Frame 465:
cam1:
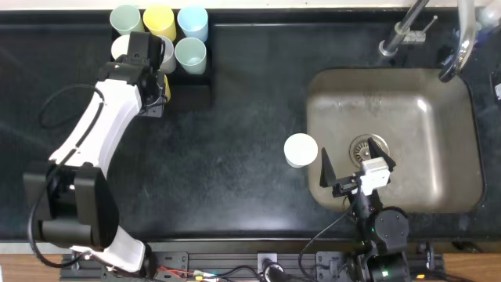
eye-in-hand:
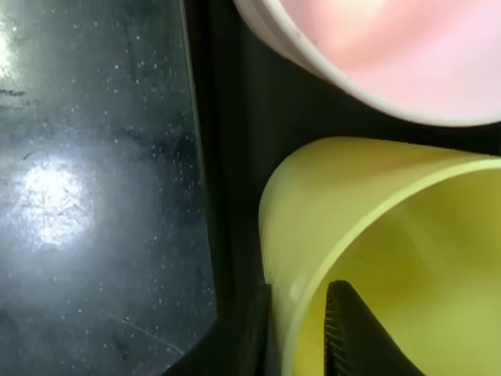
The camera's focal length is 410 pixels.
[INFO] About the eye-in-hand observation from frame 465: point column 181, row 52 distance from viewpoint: 5.3 inches
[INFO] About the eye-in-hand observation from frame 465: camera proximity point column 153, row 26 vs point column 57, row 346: point column 153, row 26
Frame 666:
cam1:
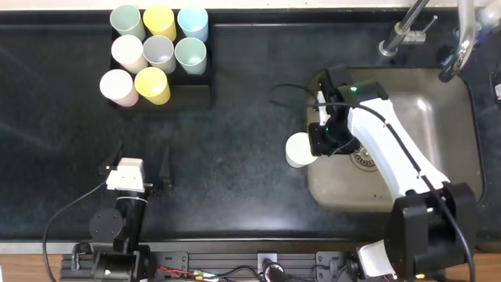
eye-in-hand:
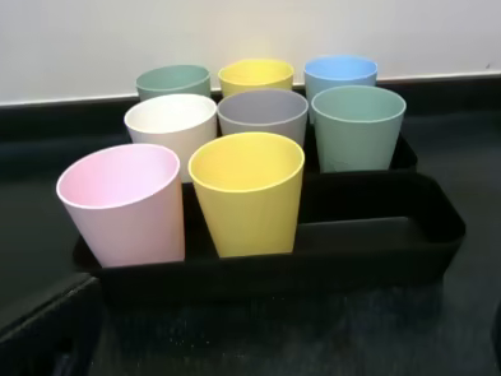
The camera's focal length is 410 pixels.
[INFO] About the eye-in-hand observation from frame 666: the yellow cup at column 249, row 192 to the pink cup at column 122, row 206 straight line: 2.8 inches
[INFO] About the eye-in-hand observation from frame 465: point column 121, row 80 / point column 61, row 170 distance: 1.4 inches
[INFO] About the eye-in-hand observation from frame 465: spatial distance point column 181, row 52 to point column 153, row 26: 0.5 inches
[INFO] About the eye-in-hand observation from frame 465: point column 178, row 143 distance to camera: 5.6 inches
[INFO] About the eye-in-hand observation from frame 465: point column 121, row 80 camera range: 5.3 inches
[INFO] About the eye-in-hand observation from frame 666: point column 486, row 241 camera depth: 12.2 inches
